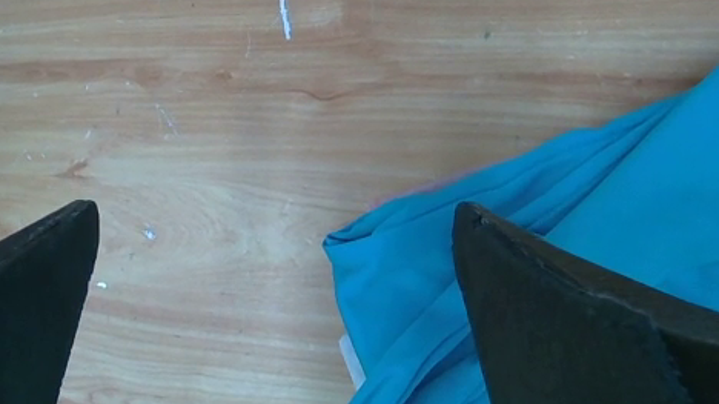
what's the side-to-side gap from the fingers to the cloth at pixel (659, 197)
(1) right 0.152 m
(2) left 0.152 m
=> 1
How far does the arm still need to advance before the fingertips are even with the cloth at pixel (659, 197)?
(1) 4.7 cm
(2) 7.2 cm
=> 1
